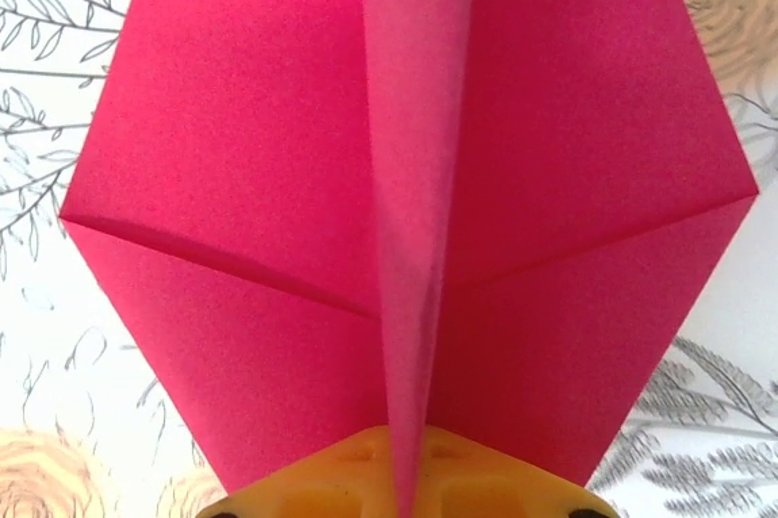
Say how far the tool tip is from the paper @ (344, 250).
4.0 cm
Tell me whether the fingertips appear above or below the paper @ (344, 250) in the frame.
below
